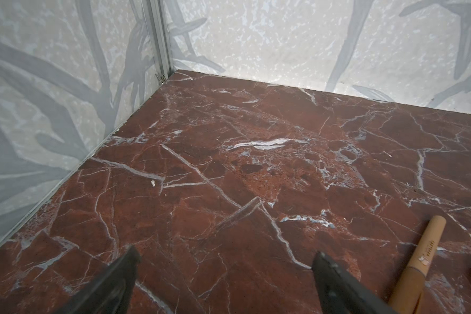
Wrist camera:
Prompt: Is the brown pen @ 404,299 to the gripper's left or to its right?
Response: My answer: right.

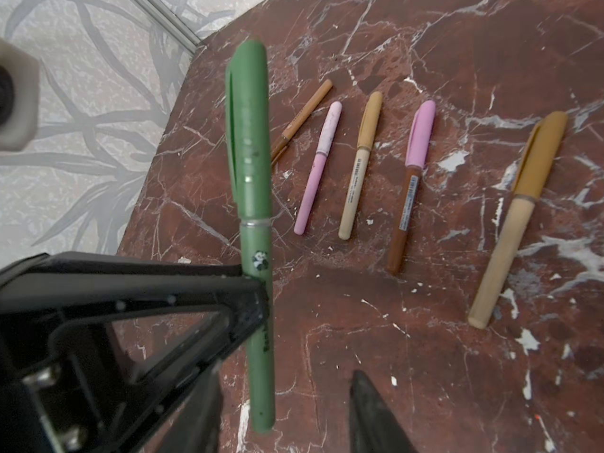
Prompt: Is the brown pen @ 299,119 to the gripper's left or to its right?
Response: My answer: right.

